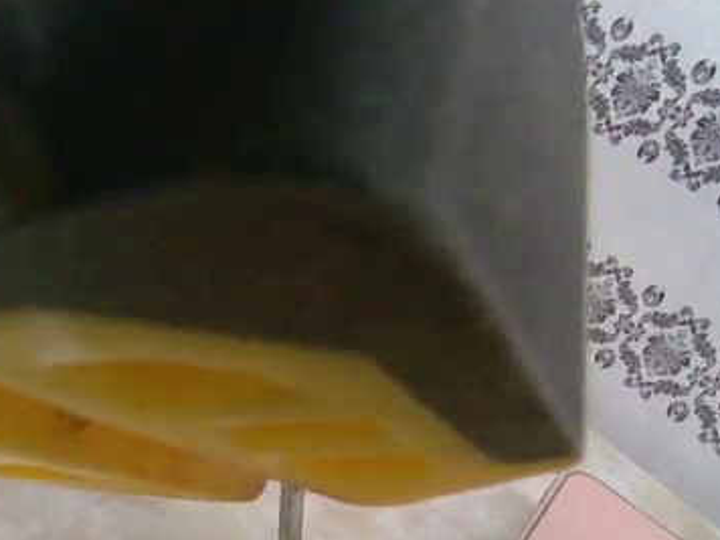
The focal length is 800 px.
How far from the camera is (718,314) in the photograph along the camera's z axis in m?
0.549

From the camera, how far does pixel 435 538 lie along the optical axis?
410mm

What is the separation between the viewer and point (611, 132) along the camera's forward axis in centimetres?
57.3

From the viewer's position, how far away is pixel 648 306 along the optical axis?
0.572 meters

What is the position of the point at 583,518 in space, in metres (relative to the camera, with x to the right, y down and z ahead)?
(0.092, 0.103, 0.331)

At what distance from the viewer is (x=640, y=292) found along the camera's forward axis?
57.4cm

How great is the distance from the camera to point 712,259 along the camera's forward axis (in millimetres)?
549

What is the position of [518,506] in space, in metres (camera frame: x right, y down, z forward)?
(0.093, 0.139, 0.467)

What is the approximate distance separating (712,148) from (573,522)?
1.018 feet

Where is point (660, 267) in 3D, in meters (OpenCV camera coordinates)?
(0.201, 0.000, 0.566)

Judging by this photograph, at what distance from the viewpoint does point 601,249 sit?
0.585m

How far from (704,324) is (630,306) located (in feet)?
0.159

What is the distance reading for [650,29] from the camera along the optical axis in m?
0.553

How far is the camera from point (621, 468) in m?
0.555
